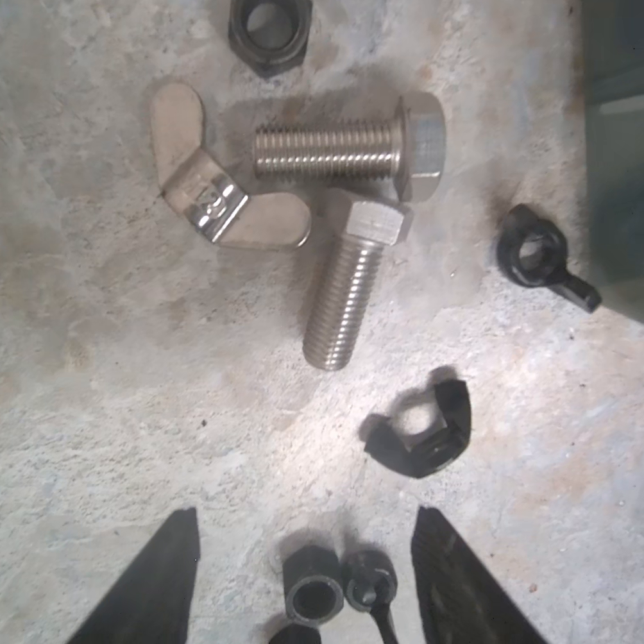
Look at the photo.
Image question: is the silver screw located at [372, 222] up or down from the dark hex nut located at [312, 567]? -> up
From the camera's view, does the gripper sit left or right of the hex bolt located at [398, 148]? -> left
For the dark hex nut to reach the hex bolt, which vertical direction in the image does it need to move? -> up
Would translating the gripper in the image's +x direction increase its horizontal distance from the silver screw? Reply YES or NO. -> NO
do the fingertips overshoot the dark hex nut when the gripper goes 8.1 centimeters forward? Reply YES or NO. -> YES
